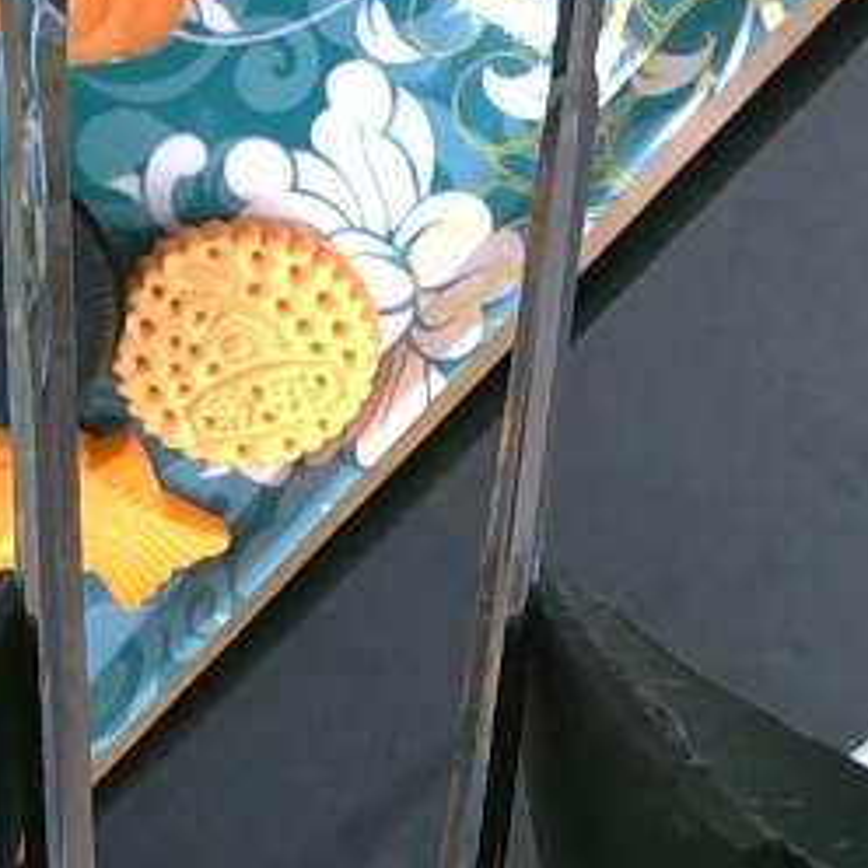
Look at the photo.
Question: Say the round orange cookie is blown leftward. Does it drift toward the middle or the edge of the image?
1) the edge
2) the middle
Answer: 1

Question: Measuring x from the photo's centre, increasing to the left, is the round orange cookie's horizontal error negative or positive?
1) negative
2) positive
Answer: 2

